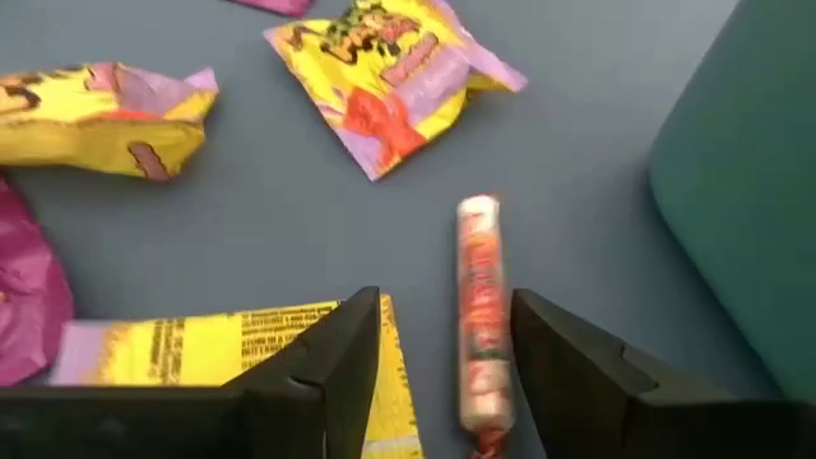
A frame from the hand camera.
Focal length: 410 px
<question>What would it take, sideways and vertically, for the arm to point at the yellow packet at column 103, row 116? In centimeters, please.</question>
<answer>left 9 and up 5</answer>
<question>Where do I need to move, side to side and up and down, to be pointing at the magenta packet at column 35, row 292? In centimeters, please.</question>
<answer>left 10 and up 1</answer>
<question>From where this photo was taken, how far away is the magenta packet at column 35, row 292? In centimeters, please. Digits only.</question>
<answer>10</answer>
